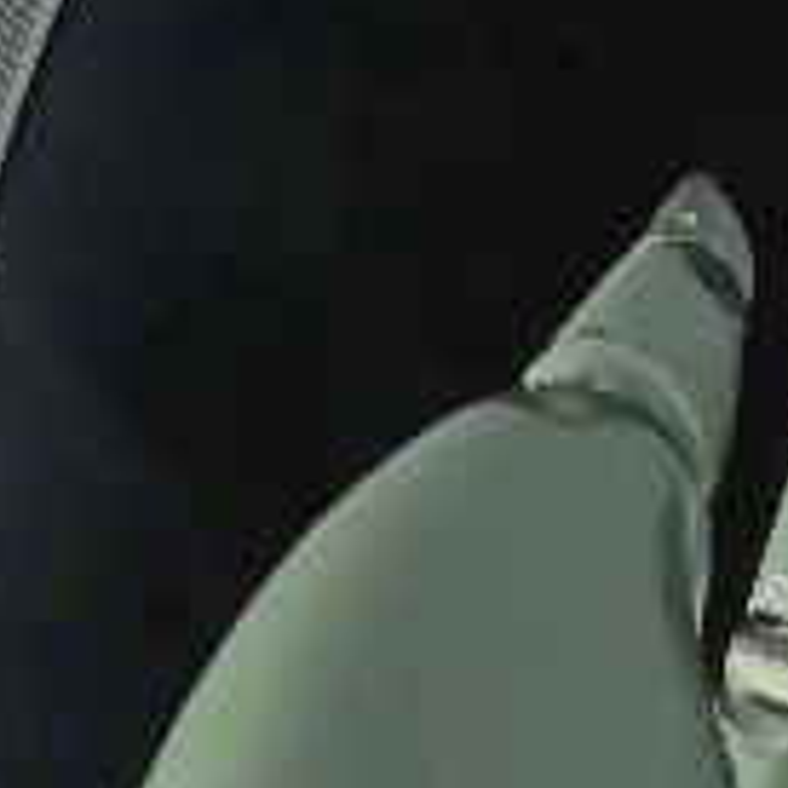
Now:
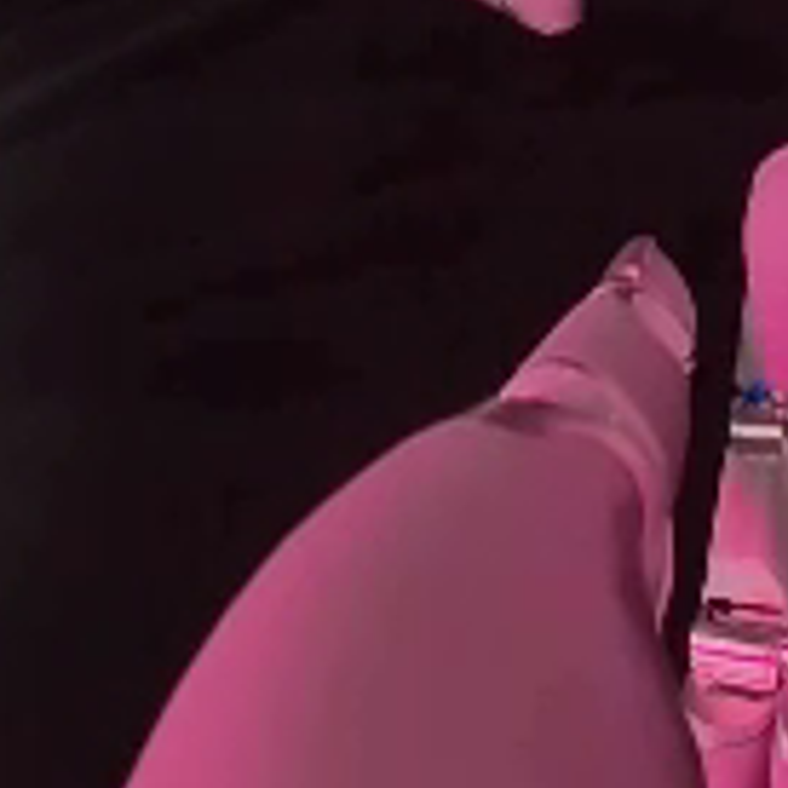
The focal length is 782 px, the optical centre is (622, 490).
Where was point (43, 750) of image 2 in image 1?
[253, 403]
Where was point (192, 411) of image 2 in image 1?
[419, 79]
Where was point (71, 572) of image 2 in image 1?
[291, 233]
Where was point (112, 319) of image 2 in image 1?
out of view
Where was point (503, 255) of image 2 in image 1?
out of view
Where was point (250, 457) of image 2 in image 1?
[475, 128]
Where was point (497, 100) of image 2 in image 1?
out of view
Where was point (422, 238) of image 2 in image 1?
out of view
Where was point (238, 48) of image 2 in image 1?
out of view
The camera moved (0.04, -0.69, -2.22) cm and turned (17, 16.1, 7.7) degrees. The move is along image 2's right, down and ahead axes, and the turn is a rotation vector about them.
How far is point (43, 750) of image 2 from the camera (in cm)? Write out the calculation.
Same point in image 1: (253, 403)
Lens distortion: too large to triangulate
Depth by eye ≈ 61.4 cm
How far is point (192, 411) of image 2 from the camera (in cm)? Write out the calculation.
Same point in image 1: (419, 79)
Lens distortion: too large to triangulate
Depth by eye ≈ 72.4 cm
